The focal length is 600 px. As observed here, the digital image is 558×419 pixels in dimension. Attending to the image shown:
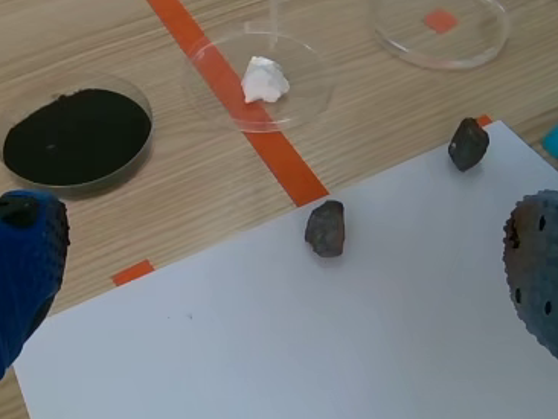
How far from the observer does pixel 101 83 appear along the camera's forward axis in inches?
14.46

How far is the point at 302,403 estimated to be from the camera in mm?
259

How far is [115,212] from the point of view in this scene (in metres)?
0.312

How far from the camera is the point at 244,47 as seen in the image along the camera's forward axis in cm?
39.5

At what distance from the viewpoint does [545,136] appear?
365mm

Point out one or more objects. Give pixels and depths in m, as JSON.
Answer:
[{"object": "white mineral", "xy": [267, 79], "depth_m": 0.358}]

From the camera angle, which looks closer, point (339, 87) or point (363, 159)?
point (363, 159)

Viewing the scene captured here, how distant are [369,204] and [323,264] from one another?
0.151 ft

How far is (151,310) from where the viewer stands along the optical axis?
28.0 centimetres

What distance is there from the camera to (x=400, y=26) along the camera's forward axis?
418 mm

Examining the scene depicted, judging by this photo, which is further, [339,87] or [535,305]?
[339,87]

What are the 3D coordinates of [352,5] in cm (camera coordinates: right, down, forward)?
(5.2, -14.4, 43.0)

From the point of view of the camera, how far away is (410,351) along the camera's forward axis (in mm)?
277

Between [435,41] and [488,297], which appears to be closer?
[488,297]

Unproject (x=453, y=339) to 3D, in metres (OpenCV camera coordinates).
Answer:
(0.080, 0.060, 0.282)

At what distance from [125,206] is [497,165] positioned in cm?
20.8

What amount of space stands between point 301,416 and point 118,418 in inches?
3.07

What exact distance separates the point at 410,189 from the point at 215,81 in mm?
137
